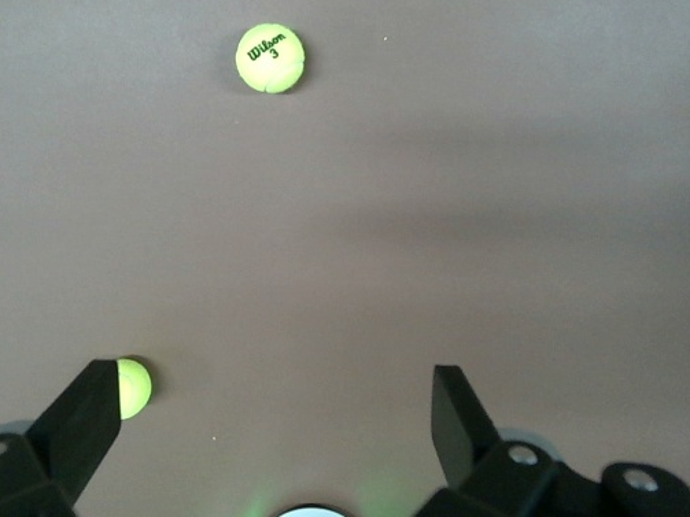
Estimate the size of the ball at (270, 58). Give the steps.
Real span: about 6.6 cm
Edges: (270, 23), (270, 92)
Apparent span = 92 - 23 = 69 px
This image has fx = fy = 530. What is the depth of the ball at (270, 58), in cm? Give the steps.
Depth = focal length * real span / apparent span = 530 * 6.6 / 69 = 50.7 cm
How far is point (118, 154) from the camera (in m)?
0.60
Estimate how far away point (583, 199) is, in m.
0.60
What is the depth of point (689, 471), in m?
0.68
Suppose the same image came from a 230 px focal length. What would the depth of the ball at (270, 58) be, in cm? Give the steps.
Depth = focal length * real span / apparent span = 230 * 6.6 / 69 = 22.0 cm
